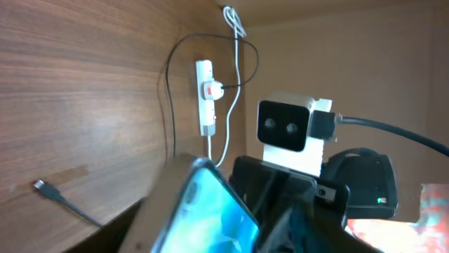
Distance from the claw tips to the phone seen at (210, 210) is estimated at 1.9 centimetres.
